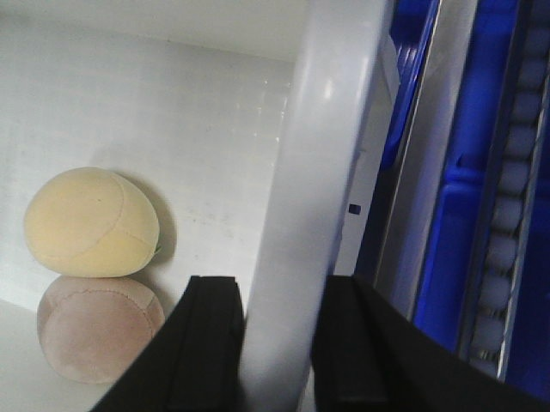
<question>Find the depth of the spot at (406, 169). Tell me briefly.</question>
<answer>37.7 centimeters or so.</answer>
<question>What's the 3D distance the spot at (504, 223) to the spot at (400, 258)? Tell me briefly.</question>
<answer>Approximately 10.1 centimeters.</answer>
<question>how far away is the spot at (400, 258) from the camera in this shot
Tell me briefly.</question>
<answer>Close to 35.9 centimeters.</answer>
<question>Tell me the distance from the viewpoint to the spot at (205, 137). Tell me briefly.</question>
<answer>It's 33.3 centimeters away.</answer>
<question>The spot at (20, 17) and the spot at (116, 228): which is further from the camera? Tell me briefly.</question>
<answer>The farther one is the spot at (20, 17).</answer>
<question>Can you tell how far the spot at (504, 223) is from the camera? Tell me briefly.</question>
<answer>Somewhere near 37.7 centimeters.</answer>
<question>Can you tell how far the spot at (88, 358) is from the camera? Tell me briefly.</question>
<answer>I'd estimate 26.7 centimeters.</answer>
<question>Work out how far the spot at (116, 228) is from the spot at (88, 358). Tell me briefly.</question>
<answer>approx 8.2 centimeters</answer>
